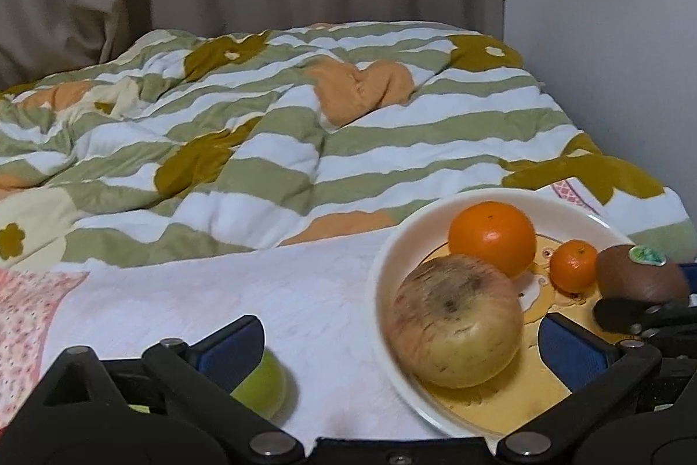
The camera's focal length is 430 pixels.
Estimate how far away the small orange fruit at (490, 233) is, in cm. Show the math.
Actual size ≈ 5.9 cm
Endpoints: (455, 218), (535, 252)
Apparent size = √((535 - 455)² + (252 - 218)²) = 87 px
Distance = focal length × actual size / apparent size = 430 × 5.9 / 87 = 29.2 cm
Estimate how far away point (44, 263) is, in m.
0.510
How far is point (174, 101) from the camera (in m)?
0.832
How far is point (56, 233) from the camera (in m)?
0.548
